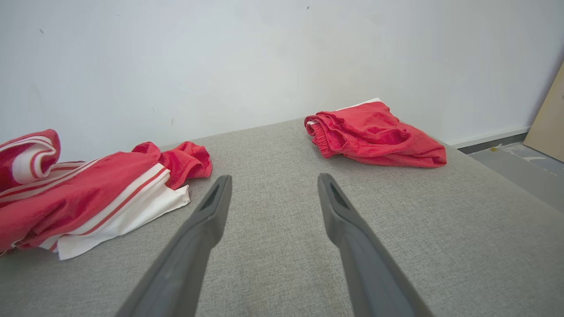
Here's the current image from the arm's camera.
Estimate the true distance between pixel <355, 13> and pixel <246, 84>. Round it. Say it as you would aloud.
Twelve inches

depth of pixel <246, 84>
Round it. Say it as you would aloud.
Twenty-one inches

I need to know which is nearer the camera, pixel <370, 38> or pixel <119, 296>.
Pixel <119, 296>

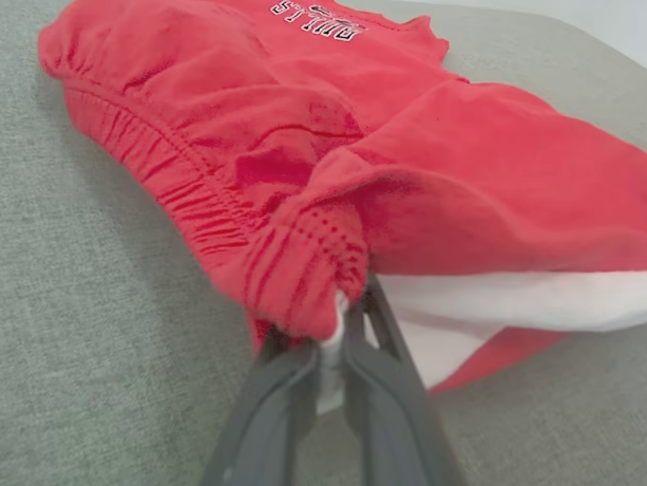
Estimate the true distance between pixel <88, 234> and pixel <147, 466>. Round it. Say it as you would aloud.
Three inches

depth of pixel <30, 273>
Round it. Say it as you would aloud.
Six inches

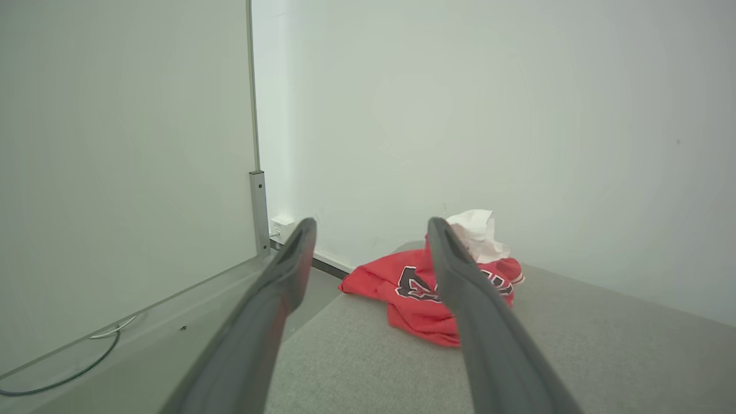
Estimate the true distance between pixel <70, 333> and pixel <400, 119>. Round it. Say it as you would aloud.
Thirty-six inches

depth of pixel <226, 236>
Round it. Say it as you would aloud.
Thirty-three inches

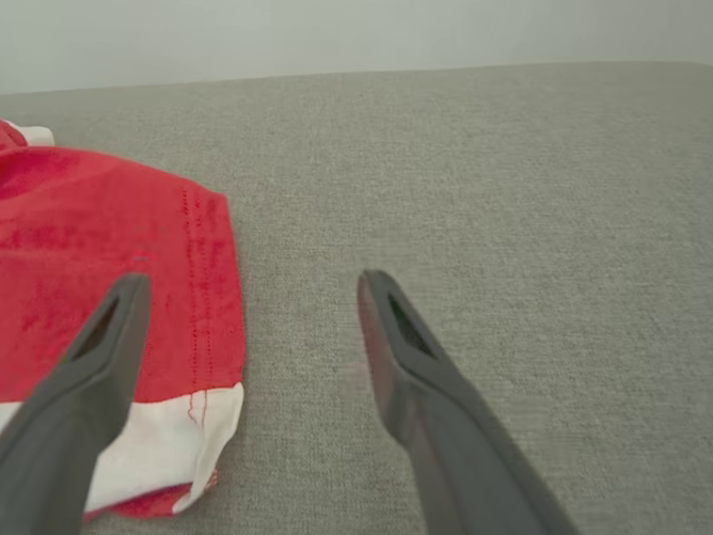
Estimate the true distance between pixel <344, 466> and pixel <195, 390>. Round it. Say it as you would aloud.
Two inches

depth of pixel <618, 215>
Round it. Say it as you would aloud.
Ten inches

